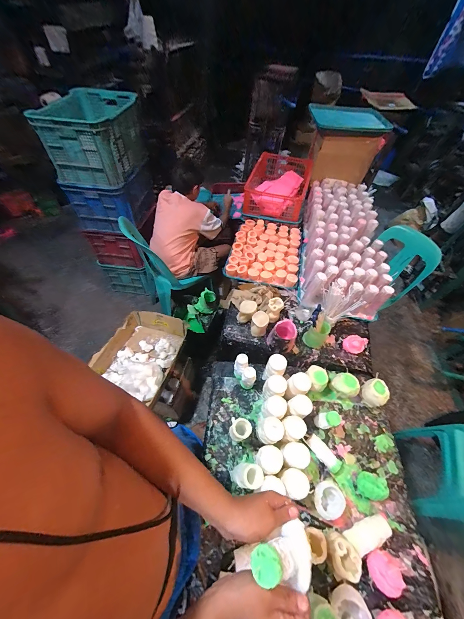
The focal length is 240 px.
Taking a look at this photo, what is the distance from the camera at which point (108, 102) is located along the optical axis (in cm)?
128.3

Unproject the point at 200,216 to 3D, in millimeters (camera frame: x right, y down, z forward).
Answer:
(-173, -513, 1330)

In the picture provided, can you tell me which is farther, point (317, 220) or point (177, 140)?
point (177, 140)

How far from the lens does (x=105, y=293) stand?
71.30 inches

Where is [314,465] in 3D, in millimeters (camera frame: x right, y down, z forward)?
(238, 449, 694)

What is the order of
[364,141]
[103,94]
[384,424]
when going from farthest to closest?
[364,141]
[103,94]
[384,424]

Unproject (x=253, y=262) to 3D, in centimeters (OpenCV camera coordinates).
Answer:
(9.7, -21.7, 111.1)

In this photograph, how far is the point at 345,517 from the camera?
2.072 ft

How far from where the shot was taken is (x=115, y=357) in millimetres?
1185

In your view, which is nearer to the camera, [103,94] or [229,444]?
[229,444]

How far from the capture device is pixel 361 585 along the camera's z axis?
567 millimetres

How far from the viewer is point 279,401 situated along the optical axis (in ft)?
2.286

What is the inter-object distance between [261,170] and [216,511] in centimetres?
159.8

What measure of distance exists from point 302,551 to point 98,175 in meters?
1.493

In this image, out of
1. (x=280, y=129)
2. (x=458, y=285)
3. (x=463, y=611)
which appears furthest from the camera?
(x=280, y=129)

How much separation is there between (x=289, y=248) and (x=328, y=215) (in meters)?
0.278

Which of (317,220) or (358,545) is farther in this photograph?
(317,220)

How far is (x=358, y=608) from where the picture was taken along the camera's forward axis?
0.517 m

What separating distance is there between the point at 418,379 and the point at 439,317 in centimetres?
66.7

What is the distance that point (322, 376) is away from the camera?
2.527 ft

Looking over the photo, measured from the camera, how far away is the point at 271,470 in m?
0.618

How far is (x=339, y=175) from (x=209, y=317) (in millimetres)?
1277

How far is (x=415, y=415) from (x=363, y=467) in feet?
3.410
